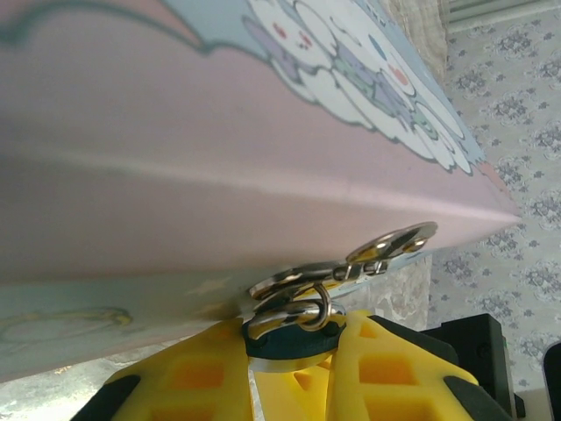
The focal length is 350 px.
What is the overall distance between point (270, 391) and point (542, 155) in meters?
0.646

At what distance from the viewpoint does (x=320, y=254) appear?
0.222 feet

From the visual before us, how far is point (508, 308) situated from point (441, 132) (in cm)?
62.6

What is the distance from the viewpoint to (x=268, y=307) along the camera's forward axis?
0.262 ft

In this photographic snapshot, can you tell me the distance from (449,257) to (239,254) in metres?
0.672

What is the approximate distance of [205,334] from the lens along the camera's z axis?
8.0 cm

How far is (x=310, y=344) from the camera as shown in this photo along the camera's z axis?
83 millimetres

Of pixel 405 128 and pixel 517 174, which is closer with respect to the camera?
pixel 405 128

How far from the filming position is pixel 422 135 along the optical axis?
81mm

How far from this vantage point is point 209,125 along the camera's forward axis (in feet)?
0.125

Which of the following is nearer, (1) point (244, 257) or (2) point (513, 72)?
(1) point (244, 257)

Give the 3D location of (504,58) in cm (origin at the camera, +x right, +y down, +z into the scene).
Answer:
(39.2, -27.2, 60.7)

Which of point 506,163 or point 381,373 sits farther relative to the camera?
point 506,163

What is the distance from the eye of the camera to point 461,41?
0.651 metres

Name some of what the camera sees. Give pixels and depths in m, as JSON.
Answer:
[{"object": "silver shackle", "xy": [288, 317], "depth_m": 0.078}]

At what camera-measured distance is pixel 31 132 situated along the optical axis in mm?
29

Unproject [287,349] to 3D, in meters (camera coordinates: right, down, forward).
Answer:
(0.001, 0.033, 0.081)

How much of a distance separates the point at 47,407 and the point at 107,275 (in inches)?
5.03
